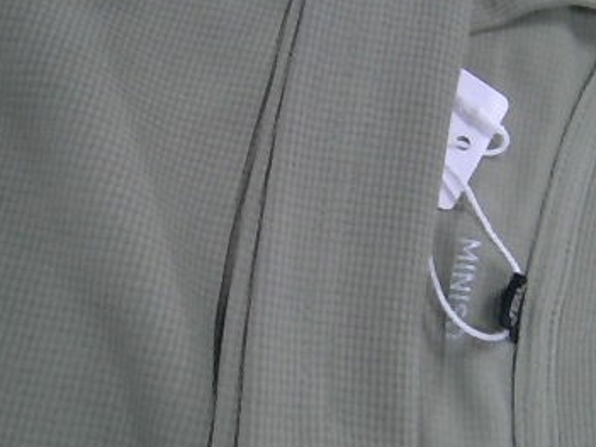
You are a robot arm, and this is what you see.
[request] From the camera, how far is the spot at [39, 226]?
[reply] 0.178 m
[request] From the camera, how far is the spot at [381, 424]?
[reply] 0.184 m
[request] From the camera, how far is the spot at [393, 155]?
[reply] 0.204 m
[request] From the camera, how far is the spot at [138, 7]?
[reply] 0.202 m
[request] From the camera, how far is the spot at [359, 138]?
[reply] 0.204 m
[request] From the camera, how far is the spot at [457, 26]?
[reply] 0.220 m
